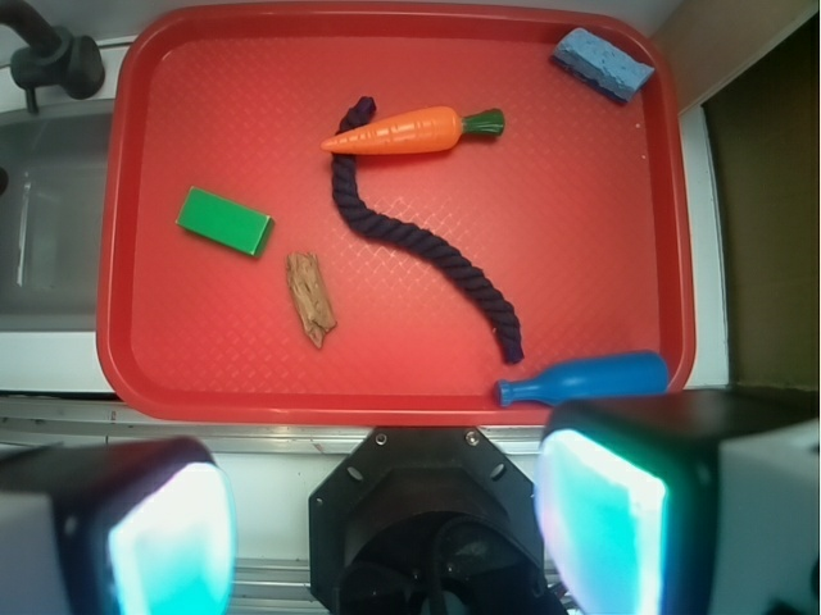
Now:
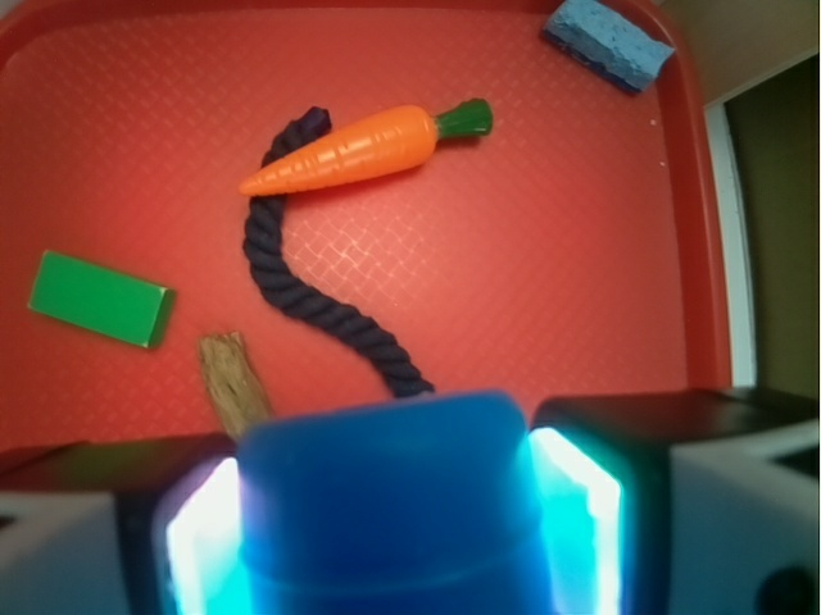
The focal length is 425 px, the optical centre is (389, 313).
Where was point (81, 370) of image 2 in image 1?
[203, 271]
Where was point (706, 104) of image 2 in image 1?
[680, 111]
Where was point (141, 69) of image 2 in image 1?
[264, 74]
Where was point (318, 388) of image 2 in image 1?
[366, 298]
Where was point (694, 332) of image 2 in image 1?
[666, 286]
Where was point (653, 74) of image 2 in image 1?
[634, 88]
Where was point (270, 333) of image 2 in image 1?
[335, 256]
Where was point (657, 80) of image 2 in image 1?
[640, 92]
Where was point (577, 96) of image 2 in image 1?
[576, 104]
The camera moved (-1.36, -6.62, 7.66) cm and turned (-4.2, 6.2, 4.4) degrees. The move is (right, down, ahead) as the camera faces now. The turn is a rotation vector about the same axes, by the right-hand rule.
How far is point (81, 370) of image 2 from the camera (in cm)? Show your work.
Match in image 1: (203, 271)
Lens distortion: too large to triangulate
Depth: about 19.5 cm
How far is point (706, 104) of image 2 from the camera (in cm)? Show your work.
Match in image 1: (680, 111)
Lens distortion: too large to triangulate
Depth: about 23.7 cm
